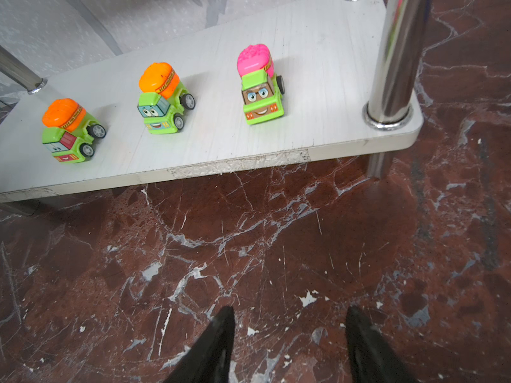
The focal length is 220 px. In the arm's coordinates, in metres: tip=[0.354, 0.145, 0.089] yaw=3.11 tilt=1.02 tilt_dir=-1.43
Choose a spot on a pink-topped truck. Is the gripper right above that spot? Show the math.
Pink-topped truck: at (262, 84)
Where the gripper would land: (313, 320)
Offset right in the image ≈ -0.011 m
Offset up in the image ≈ 0.130 m
Image right, in the arm's axes = (cos(yaw), sin(yaw)) = (cos(3.11), sin(3.11)) = (-1.000, 0.032)
Image up, in the arm's axes = (-sin(yaw), cos(yaw)) = (-0.032, -1.000)
Move = offset right × image right + offset up × image up = -0.011 × (-1.000, 0.032) + 0.130 × (-0.032, -1.000) = (0.007, -0.130) m
New position = tip + move = (0.354, 0.145) + (0.007, -0.130) = (0.361, 0.015) m
Distance to move = √(0.007² + (-0.130)²) = 0.130 m
Lined up (within 0.02 m)? 0.130 ≥ 0.02, so no
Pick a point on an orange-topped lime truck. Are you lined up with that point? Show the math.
Orange-topped lime truck: at (72, 129)
Where the gripper would land: (313, 320)
Offset right in the image ≈ -0.195 m
Offset up in the image ≈ 0.142 m
Image right, in the arm's axes = (cos(yaw), sin(yaw)) = (cos(3.11), sin(3.11)) = (-1.000, 0.032)
Image up, in the arm's axes = (-sin(yaw), cos(yaw)) = (-0.032, -1.000)
Move = offset right × image right + offset up × image up = -0.195 × (-1.000, 0.032) + 0.142 × (-0.032, -1.000) = (0.190, -0.148) m
New position = tip + move = (0.354, 0.145) + (0.190, -0.148) = (0.544, -0.003) m
Distance to move = √(0.190² + (-0.148)²) = 0.241 m
Lined up (within 0.02 m)? 0.241 ≥ 0.02, so no
